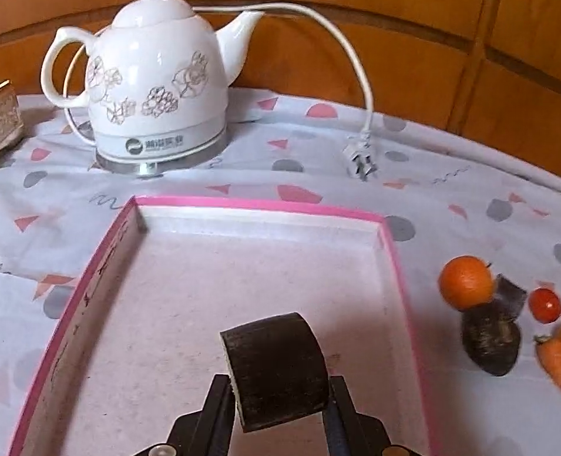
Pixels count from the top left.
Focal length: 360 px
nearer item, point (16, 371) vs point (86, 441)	point (86, 441)
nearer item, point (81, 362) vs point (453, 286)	point (81, 362)
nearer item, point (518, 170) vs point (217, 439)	point (217, 439)
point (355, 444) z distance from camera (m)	0.074
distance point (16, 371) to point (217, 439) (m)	0.169
